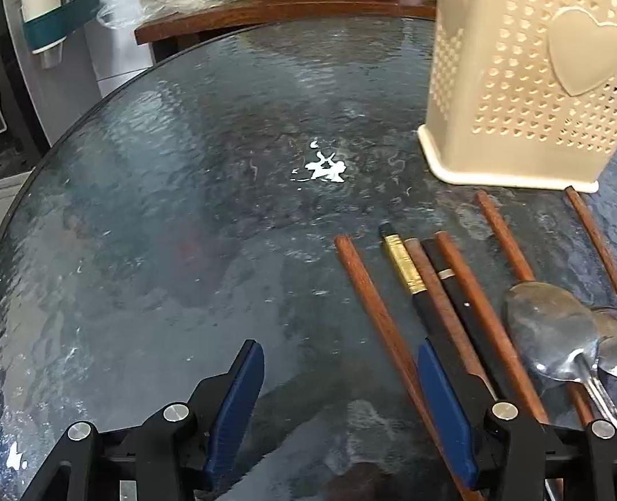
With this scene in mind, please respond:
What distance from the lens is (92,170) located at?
226 millimetres

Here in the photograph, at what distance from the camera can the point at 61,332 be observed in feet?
0.47

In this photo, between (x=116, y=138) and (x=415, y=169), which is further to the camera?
(x=116, y=138)

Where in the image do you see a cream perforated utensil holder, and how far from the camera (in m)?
(543, 59), 0.122 m

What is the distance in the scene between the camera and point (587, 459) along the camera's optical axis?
48 mm

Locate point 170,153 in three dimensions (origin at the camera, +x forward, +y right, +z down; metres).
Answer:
(0.229, -0.099, -0.068)

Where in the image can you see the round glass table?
(172, 213)

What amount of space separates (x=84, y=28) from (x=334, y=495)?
36.55 inches

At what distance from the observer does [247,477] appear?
105 mm

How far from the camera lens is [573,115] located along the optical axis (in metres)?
0.14

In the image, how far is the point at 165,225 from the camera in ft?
0.60

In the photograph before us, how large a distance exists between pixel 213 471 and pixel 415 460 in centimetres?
7.8

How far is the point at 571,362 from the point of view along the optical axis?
0.10 m

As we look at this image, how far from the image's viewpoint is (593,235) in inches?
6.34

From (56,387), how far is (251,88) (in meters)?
0.27

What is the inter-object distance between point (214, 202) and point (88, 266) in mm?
83

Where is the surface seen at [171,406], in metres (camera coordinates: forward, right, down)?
(0.076, -0.035, 0.038)

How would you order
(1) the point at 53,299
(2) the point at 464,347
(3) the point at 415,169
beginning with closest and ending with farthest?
(2) the point at 464,347
(1) the point at 53,299
(3) the point at 415,169

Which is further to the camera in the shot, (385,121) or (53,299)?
(385,121)
